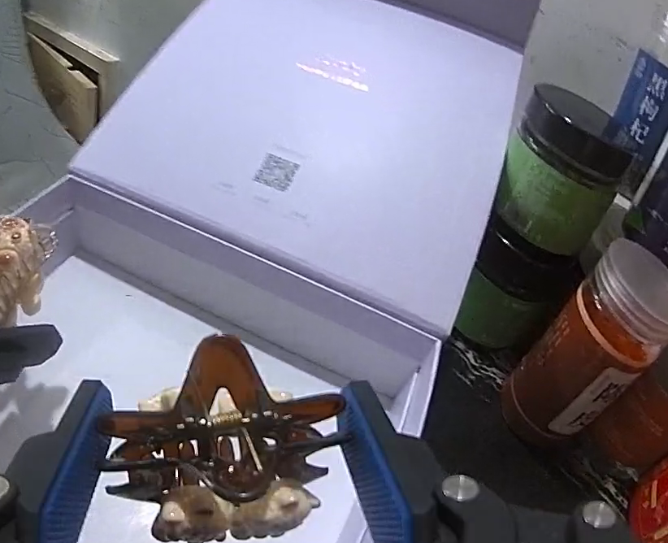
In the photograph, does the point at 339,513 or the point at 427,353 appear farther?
the point at 427,353

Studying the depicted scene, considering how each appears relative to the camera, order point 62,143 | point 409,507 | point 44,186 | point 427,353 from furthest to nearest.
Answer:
point 62,143 → point 44,186 → point 427,353 → point 409,507

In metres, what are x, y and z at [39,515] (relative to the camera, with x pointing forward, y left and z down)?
(0.064, 0.046, 0.041)

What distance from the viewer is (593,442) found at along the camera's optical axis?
0.878 feet

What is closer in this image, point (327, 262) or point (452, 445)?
point (327, 262)

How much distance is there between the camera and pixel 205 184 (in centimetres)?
25.1

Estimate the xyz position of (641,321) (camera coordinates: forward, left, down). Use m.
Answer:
(0.212, -0.154, 0.024)

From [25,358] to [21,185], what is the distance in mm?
678

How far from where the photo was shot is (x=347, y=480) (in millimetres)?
229

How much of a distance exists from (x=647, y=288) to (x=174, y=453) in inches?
8.93

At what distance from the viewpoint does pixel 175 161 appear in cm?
25.5

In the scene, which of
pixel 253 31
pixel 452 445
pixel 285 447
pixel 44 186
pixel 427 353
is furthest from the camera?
pixel 44 186

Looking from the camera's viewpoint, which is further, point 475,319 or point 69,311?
point 475,319

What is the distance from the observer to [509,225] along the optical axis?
0.274 meters

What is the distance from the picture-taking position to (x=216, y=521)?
4.06 inches

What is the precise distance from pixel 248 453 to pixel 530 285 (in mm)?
223

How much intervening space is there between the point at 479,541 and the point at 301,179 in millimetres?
211

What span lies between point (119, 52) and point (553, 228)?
2.326ft

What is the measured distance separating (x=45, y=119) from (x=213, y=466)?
0.827 m

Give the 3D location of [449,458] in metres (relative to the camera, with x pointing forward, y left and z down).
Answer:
(0.259, -0.067, 0.101)

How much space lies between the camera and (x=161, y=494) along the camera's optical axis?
105 mm

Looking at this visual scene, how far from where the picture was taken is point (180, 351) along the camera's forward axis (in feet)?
0.836

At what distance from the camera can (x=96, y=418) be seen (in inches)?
3.84
